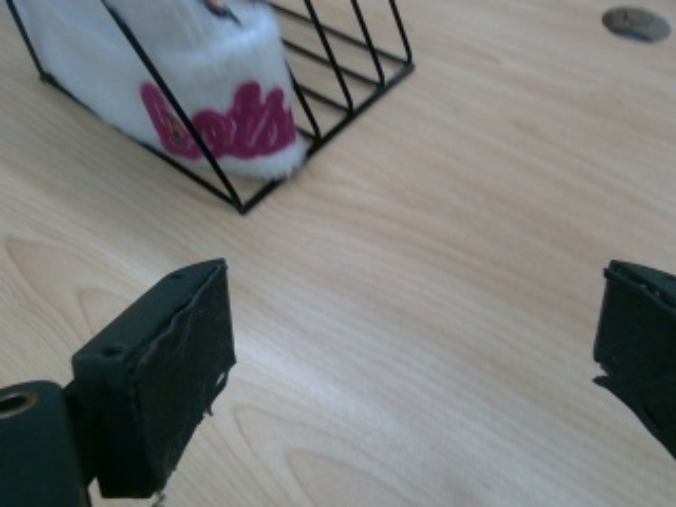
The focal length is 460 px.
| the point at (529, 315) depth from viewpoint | 20.2 cm |
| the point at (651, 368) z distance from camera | 7.5 cm |
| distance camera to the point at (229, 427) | 18.4 cm |
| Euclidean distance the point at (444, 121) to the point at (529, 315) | 13.4 cm |
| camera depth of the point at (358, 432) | 18.0 cm |
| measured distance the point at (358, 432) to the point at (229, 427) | 5.1 cm |
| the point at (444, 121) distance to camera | 27.7 cm |
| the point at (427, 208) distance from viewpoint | 24.0 cm |
